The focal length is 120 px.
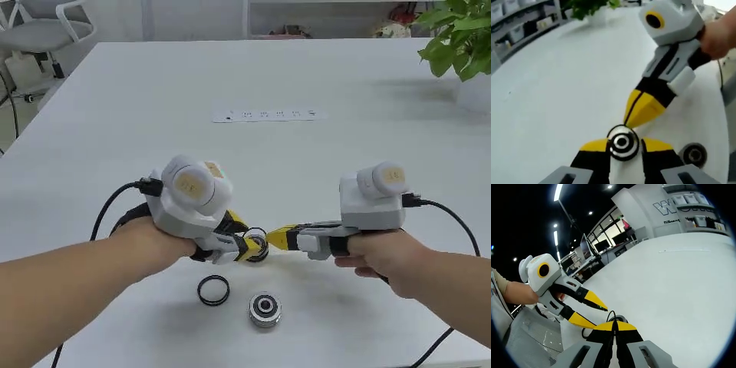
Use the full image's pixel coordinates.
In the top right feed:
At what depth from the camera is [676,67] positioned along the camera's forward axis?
0.12 m

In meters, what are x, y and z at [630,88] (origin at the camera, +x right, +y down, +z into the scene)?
(0.035, -0.008, 0.248)

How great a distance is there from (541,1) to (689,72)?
235.7cm

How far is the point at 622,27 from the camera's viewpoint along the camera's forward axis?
0.59 meters

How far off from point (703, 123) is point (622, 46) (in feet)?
1.12

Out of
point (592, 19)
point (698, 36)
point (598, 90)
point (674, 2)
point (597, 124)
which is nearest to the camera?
point (674, 2)

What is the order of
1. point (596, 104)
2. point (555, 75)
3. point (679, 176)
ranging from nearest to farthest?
point (679, 176) → point (596, 104) → point (555, 75)

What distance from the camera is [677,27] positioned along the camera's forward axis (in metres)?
0.11

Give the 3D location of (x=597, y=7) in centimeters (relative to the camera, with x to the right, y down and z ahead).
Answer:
(-10.3, -48.6, 56.7)

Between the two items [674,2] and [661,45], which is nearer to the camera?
[674,2]

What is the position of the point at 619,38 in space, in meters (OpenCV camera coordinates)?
(0.023, -0.217, 0.459)

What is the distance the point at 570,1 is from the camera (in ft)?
1.73

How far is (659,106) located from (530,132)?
247 millimetres

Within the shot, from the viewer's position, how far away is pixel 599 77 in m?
0.29

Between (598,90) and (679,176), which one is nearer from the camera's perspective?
(679,176)

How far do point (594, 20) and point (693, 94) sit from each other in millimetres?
696

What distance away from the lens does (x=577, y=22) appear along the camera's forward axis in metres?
0.94

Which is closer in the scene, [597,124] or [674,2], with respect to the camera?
[674,2]

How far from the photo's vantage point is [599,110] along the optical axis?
0.22m

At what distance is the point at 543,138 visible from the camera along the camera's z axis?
0.612 feet

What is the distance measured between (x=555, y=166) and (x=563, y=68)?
0.932 ft

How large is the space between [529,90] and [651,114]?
1.126 ft

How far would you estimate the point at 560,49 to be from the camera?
0.48 meters
